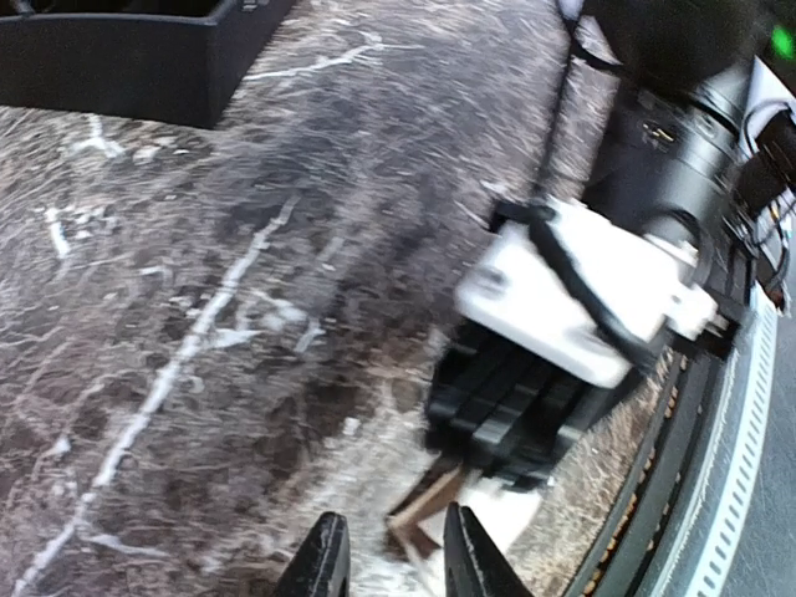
Query: Is the black case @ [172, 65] still farther away than 8 centimetres along the line the tool tip is pointing? Write 1 for yes and 0 for no.
Result: 1
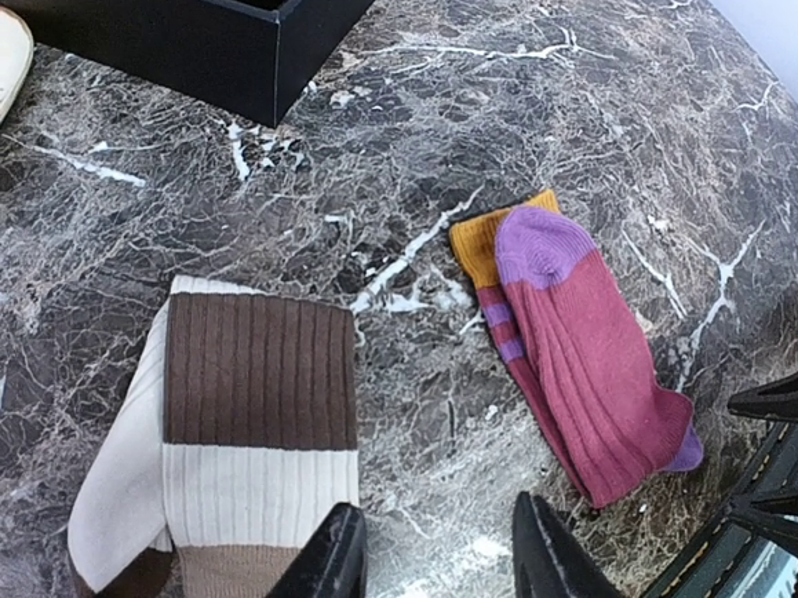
Query: Is the black case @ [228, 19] still farther away than 37 centimetres along the line the tool tip is pointing? Write 1 for yes and 0 for no.
Result: 0
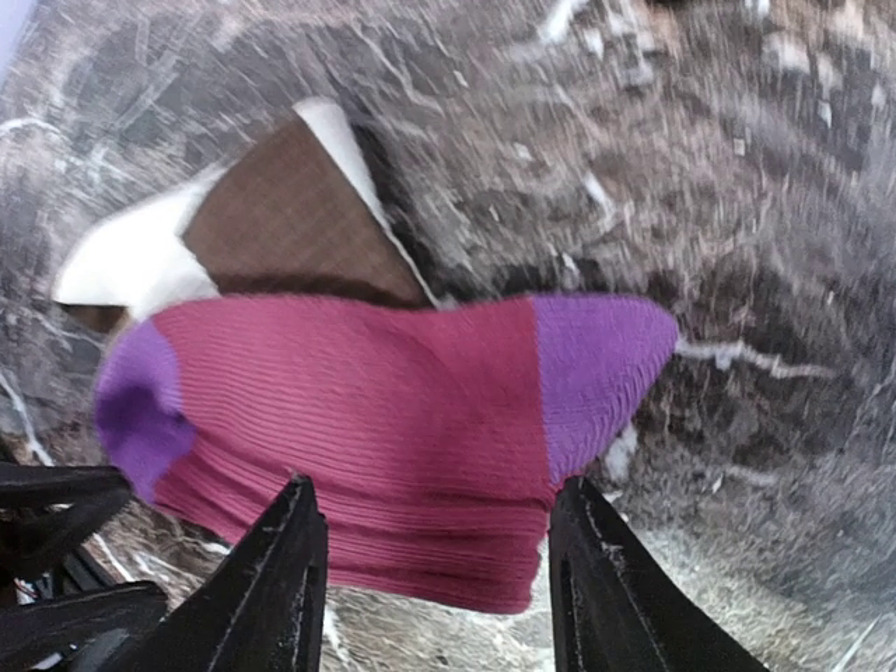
Query: Is the sock @ [437, 427] still farther away than 6 centimetres along the line the tool tip is pointing? Write 1 for yes and 0 for no.
Result: 0
